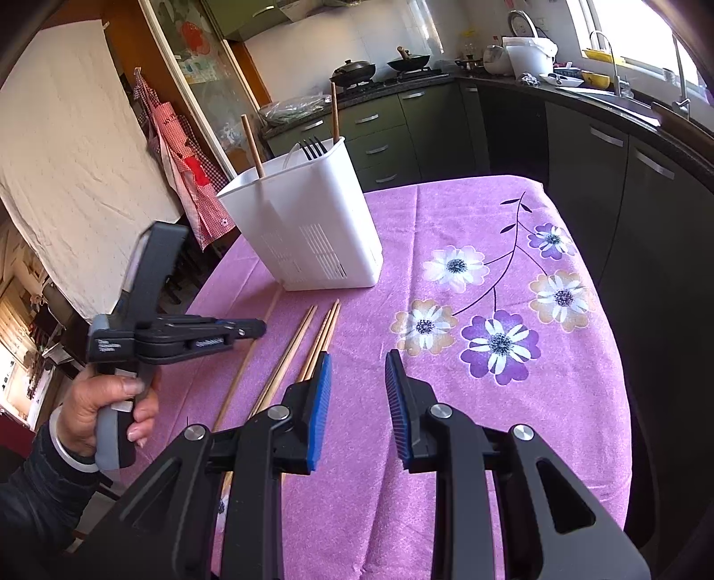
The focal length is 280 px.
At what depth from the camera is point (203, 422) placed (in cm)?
25.5

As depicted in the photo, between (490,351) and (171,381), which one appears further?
(171,381)

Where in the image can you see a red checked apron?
[187,179]

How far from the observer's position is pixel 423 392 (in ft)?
0.303

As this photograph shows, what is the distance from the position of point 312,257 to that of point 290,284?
71mm

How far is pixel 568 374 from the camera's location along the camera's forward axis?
0.165 meters

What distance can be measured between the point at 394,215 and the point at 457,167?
1.613 m

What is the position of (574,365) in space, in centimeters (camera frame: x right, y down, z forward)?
(18.0, 5.8, 16.6)

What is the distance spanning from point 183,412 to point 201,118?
120.6 centimetres

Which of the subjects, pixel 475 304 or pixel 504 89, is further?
pixel 504 89

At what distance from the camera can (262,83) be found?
159.6 cm

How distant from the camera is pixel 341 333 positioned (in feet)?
0.918

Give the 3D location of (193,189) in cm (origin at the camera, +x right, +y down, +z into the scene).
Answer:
(-76.0, -49.1, 106.4)

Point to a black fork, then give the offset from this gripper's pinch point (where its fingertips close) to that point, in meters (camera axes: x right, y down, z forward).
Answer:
(313, 150), offset (-0.043, -0.183, 0.121)

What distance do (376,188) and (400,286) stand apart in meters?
1.676

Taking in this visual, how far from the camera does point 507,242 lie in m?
0.284

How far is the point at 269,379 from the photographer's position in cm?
26.5

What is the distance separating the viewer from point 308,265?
30.6cm
